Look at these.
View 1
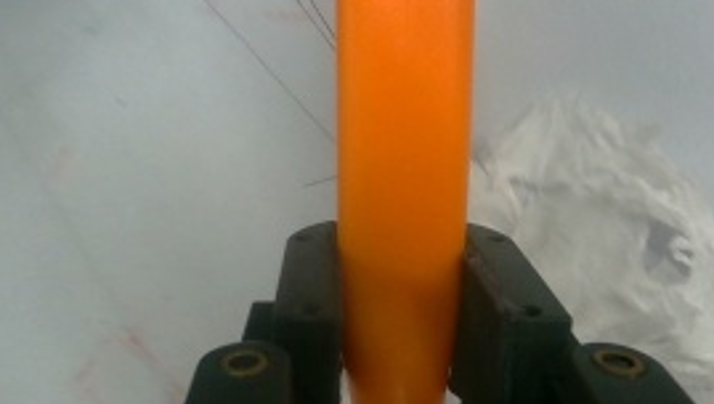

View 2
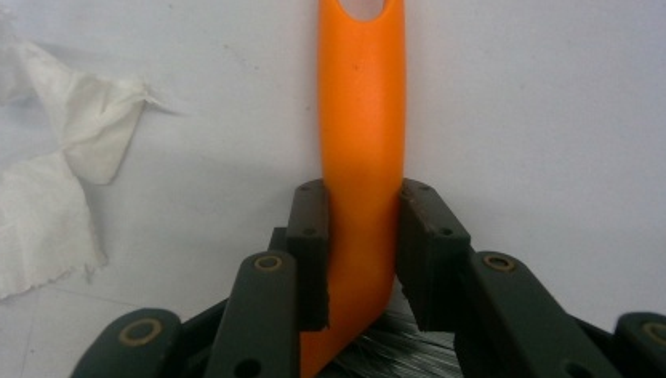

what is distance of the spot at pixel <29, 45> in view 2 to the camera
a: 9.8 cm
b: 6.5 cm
a
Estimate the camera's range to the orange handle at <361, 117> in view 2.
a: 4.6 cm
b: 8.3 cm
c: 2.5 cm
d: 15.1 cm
b
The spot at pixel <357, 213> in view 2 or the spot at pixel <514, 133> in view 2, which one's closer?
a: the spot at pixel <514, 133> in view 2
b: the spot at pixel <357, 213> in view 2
b
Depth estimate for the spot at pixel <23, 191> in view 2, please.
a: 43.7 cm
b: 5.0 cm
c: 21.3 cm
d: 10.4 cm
d
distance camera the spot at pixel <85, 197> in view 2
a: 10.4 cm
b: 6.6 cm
a
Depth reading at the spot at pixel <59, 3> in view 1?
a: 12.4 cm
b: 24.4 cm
b
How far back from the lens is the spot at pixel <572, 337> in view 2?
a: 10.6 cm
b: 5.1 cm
b
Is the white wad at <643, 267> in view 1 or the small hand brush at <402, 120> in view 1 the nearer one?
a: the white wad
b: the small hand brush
b
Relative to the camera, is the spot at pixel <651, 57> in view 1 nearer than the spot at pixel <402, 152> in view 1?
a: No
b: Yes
a
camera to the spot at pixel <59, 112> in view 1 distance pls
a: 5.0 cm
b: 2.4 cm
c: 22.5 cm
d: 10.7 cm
c
